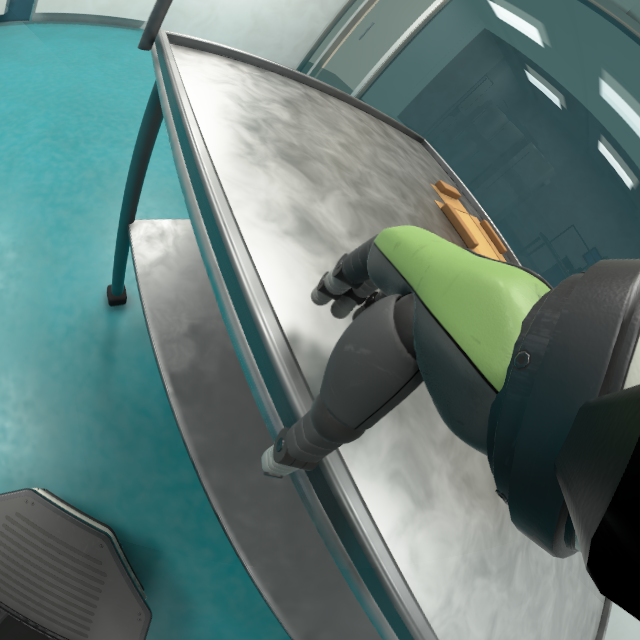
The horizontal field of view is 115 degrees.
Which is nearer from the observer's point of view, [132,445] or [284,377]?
[284,377]

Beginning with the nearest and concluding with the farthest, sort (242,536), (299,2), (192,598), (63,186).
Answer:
(242,536), (192,598), (63,186), (299,2)

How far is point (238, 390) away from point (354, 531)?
560 mm

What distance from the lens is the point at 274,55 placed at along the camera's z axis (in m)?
3.487

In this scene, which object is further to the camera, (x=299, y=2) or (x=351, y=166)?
(x=299, y=2)

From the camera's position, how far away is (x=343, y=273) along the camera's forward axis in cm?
17.3

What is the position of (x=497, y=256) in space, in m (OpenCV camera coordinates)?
(0.475, -0.170, 0.749)

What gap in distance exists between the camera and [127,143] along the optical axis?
1337 mm

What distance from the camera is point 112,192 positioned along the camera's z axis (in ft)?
3.790

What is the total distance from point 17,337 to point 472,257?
118.3 cm

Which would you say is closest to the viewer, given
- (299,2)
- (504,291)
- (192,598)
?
(504,291)

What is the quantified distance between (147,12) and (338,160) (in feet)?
13.398

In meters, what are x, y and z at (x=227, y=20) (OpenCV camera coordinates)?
(-1.192, -3.858, 2.675)

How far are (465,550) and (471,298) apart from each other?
275 millimetres

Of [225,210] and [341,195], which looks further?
[341,195]

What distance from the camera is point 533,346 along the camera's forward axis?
0.154 ft

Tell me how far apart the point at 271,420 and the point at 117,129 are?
1.988m

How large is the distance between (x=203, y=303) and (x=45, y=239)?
32.91 inches

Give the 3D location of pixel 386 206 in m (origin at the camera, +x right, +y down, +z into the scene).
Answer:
(0.101, -0.172, 0.454)

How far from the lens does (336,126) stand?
21.43 inches

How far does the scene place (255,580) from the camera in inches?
18.44

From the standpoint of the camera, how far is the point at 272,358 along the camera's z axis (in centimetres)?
18.2

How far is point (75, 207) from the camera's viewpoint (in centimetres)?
100.9
